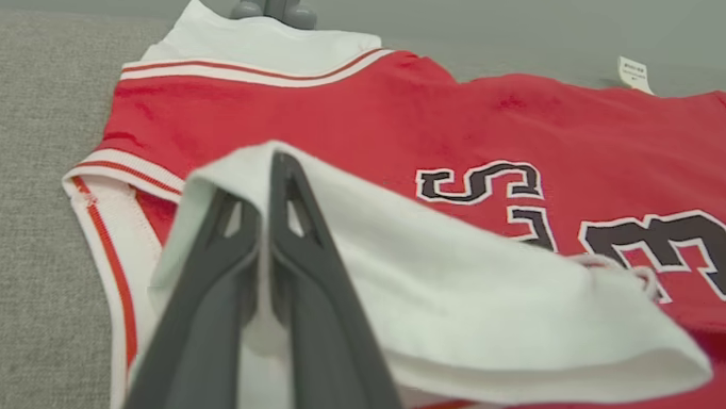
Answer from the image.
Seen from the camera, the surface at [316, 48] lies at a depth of 31.6 cm.
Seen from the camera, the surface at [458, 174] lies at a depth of 25.9 cm.
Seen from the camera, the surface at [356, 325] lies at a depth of 7.1 cm.
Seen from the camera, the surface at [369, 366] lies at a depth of 6.7 cm.
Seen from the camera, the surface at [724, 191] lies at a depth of 31.9 cm.
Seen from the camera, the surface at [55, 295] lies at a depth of 15.8 cm.
